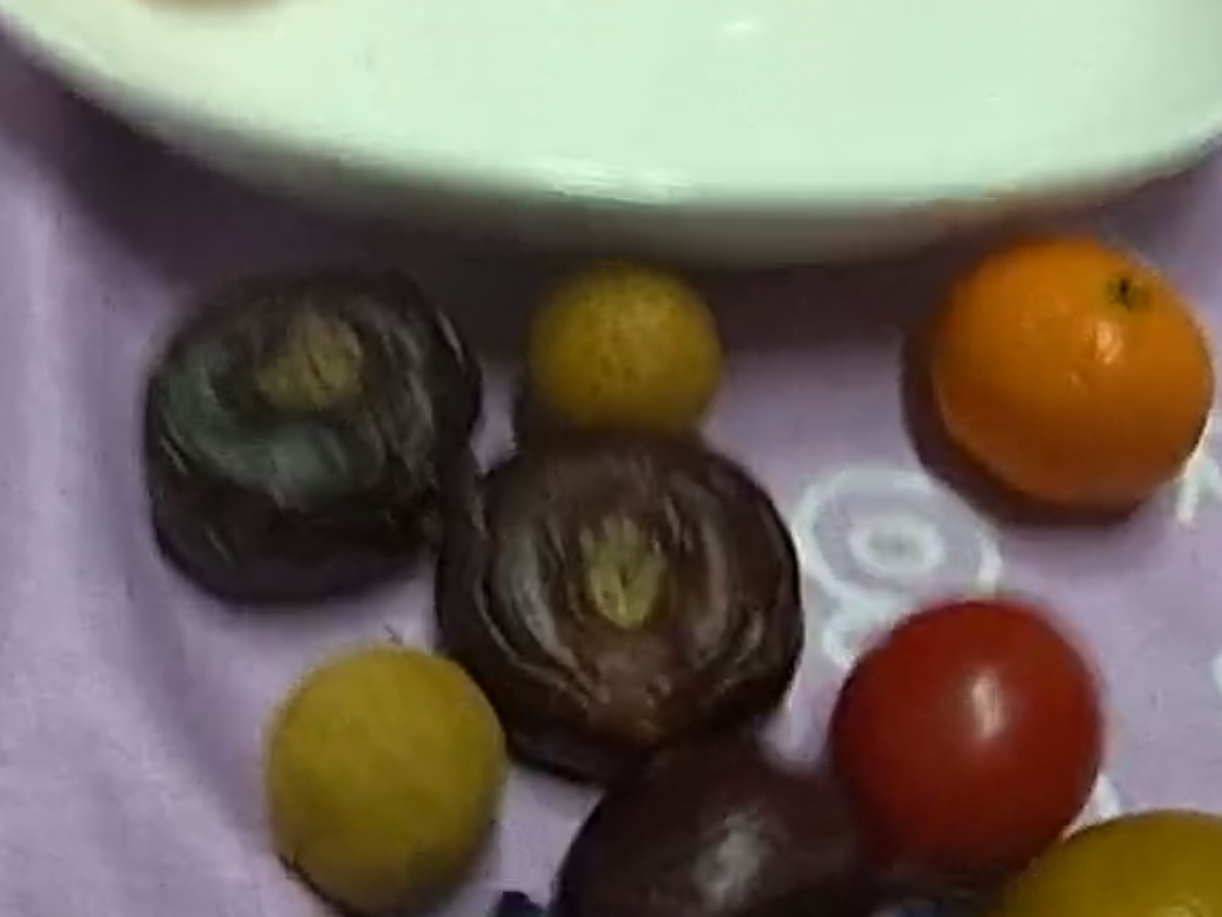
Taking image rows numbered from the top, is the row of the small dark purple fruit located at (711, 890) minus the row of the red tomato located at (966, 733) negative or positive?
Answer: Positive
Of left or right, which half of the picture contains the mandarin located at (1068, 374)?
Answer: Right
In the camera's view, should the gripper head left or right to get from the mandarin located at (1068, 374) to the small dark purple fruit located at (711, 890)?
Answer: Left
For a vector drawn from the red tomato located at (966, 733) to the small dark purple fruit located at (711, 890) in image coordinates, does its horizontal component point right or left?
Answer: Left
